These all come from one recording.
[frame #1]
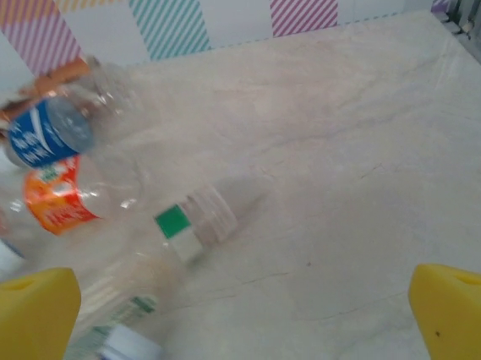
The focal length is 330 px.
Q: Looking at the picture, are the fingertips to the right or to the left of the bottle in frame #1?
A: right
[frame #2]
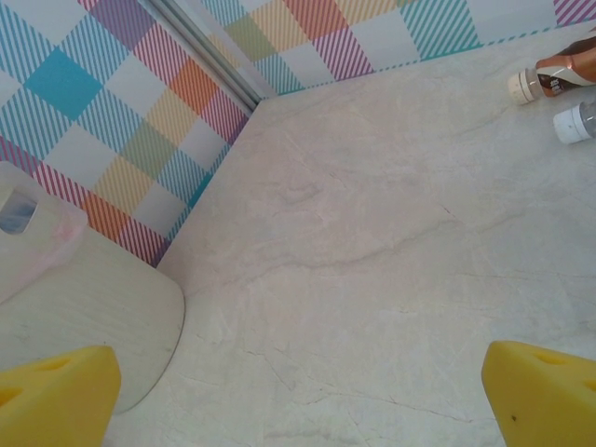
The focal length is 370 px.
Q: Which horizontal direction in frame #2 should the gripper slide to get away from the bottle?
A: left
